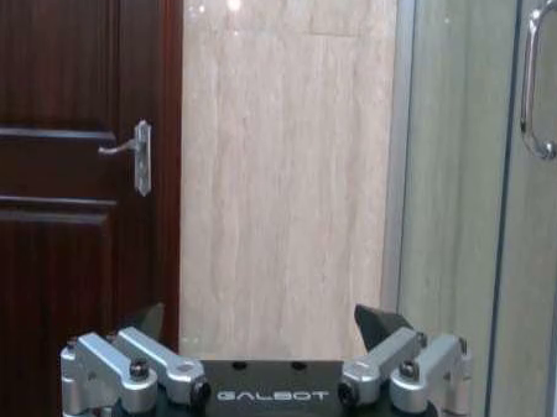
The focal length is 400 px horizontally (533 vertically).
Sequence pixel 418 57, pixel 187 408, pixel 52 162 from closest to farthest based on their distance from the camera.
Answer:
pixel 187 408 < pixel 418 57 < pixel 52 162

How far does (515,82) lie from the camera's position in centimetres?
59.4

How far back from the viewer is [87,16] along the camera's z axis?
0.987 metres

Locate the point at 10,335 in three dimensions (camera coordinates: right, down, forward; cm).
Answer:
(-74.6, 26.7, 106.3)

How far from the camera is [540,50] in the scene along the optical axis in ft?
1.802

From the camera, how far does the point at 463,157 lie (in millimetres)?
732

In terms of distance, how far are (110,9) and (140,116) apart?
22.1 cm

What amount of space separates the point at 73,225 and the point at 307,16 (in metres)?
0.729

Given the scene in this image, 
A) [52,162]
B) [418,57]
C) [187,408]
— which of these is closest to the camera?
[187,408]

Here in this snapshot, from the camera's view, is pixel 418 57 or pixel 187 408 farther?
pixel 418 57

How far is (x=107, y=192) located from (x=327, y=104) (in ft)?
1.956

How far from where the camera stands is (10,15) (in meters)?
0.968

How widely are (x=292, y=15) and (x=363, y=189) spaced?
0.351 metres

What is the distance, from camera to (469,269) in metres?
0.696

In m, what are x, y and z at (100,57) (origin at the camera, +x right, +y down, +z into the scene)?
(-0.464, -0.296, 1.001)

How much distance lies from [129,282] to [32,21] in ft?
1.885

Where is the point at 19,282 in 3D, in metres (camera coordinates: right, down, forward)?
(-0.712, 0.154, 1.047)

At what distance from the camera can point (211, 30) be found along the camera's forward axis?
919 mm

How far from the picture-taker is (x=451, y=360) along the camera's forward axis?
0.149 metres

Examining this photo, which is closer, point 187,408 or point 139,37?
point 187,408

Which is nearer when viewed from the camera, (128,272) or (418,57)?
(418,57)

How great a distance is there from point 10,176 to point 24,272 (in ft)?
0.659

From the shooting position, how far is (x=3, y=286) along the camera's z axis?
1.045 m
